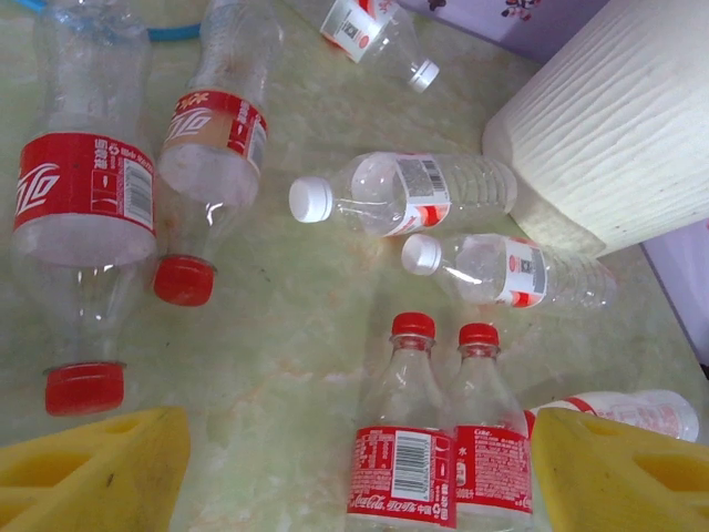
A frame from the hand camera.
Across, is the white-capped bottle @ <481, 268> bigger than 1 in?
Yes

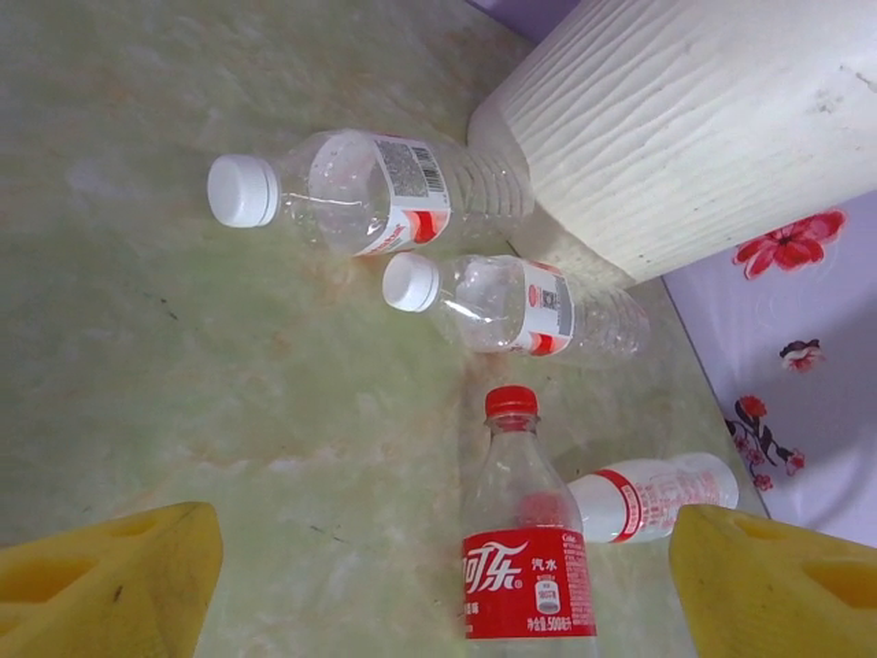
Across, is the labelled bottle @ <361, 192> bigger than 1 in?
Yes

